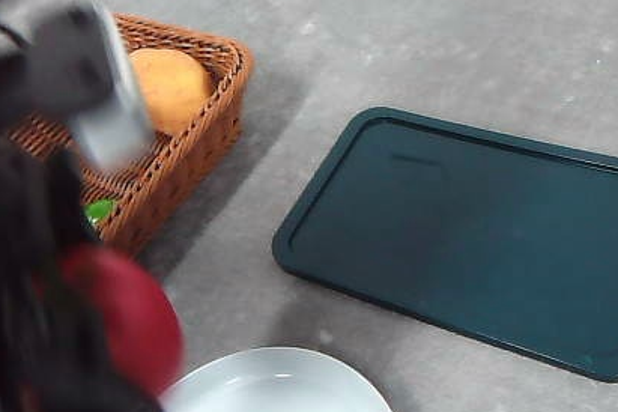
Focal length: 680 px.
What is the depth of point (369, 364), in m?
0.429
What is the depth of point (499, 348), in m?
0.419
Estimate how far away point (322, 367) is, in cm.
41.6
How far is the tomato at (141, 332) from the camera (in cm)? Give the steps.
Actual size ≈ 6.6 cm
Endpoints: (92, 246), (170, 382)
Size in the image = √((170 - 92)² + (382 - 246)²) = 157 px
Distance = focal length · actual size / size in the image = 680 · 6.6 / 157 = 28.6 cm
